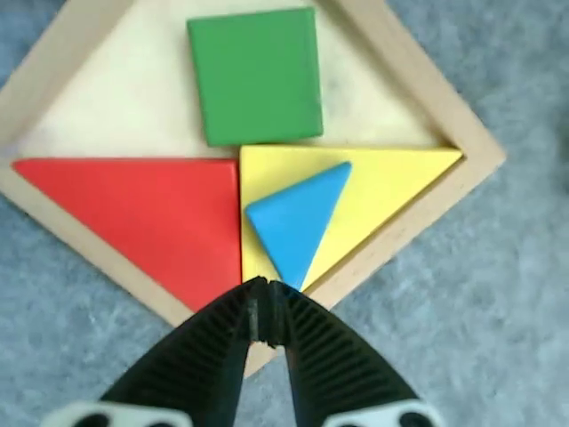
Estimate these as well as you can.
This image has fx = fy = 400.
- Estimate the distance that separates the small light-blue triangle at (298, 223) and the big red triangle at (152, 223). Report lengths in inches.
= 1.9
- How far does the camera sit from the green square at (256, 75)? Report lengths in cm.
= 11.6
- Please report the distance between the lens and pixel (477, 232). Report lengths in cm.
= 14.3
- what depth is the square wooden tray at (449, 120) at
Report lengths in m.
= 0.123
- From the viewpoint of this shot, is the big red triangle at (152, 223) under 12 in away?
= Yes.
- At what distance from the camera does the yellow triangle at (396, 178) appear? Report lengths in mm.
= 127
